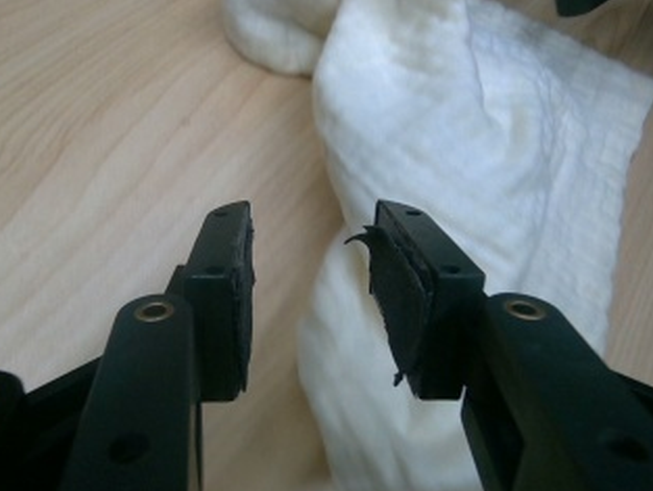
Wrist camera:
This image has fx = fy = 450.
### Estimate the distance between the camera and pixel (309, 216).
17.6 cm

### distance camera pixel (326, 224)
17.5 cm

### What's the distance from my viewpoint to pixel (649, 276)?
19.9 cm

### In this picture, how far from the camera is pixel (142, 113)?
18.0 cm

